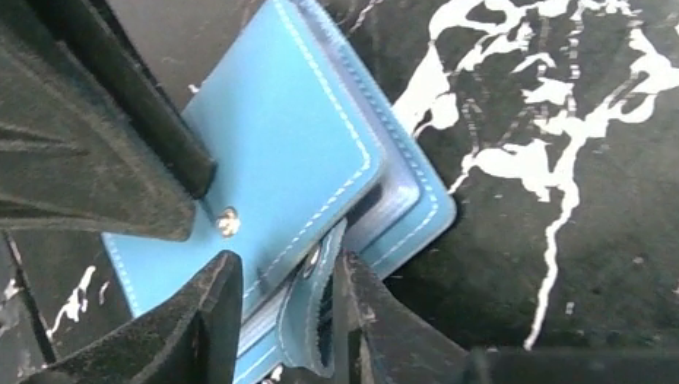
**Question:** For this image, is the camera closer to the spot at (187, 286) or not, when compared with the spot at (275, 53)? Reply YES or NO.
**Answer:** YES.

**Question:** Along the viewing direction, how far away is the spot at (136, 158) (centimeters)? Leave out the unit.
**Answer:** 14.6

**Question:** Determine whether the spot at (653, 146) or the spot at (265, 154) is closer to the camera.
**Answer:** spot at (653, 146)

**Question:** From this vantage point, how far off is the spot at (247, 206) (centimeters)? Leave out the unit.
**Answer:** 16.8

